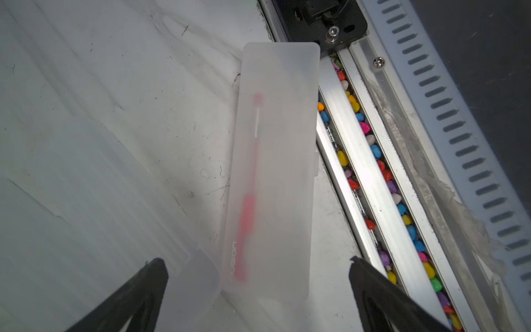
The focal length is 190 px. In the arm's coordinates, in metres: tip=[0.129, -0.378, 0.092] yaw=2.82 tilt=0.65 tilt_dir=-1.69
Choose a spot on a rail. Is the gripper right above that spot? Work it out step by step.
Rail: at (369, 172)
Where the gripper would land: (273, 237)
Gap right in the image ≈ 0.087 m
Gap up in the image ≈ 0.054 m
Image right, in the arm's axes = (cos(yaw), sin(yaw)) = (cos(2.82), sin(2.82)) = (-0.949, 0.316)
Image up, in the arm's axes = (-sin(yaw), cos(yaw)) = (-0.316, -0.949)
Move = gap right × image right + gap up × image up = 0.087 × (-0.949, 0.316) + 0.054 × (-0.316, -0.949) = (-0.100, -0.024) m
Target = tip + move = (0.129, -0.378) + (-0.100, -0.024) = (0.029, -0.402) m
Length of the move = √((-0.100)² + (-0.024)²) = 0.103 m
Lined up (within 0.02 m)? 0.103 ≥ 0.02, so no
